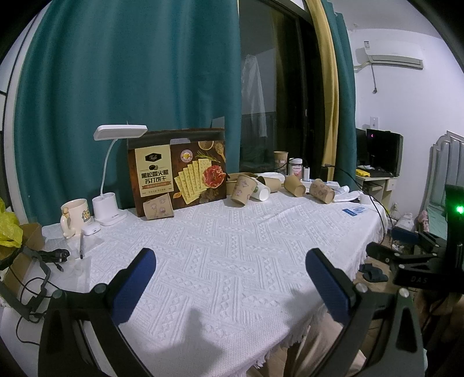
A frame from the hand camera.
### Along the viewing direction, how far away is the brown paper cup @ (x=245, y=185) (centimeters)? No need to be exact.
The camera is 58 cm from the brown paper cup @ (x=245, y=185).

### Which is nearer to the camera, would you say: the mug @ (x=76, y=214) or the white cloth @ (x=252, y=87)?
It's the mug.

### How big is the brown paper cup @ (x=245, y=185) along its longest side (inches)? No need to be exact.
Roughly 4 in.

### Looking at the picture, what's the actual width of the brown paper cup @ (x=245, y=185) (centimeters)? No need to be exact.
Probably around 6 cm.

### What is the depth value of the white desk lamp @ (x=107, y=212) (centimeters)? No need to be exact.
It's about 47 cm away.

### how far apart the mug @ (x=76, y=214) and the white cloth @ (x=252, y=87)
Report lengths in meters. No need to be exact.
Straight line: 1.70 m.

